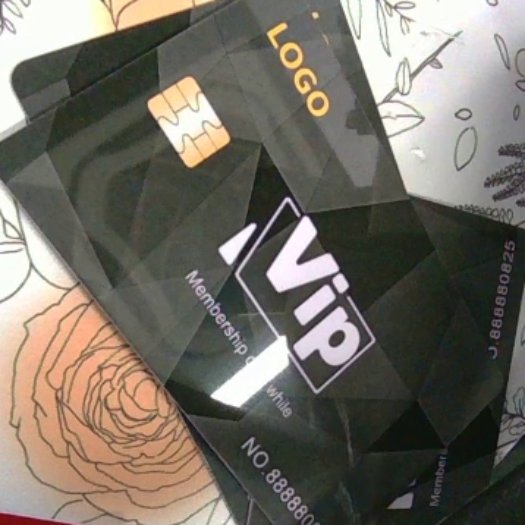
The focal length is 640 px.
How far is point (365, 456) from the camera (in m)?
0.12
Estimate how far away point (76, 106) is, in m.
0.09
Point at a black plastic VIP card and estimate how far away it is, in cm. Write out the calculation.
Pixel: (289, 288)
Edge pixels: (139, 56), (449, 443)
Size in pixels = √((449 - 139)² + (443 - 56)²) = 496 px
Physical size ≈ 8.7 cm
Distance from the camera = focal length · physical size / size in pixels = 640 · 8.7 / 496 = 11.2 cm
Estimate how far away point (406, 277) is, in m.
0.12
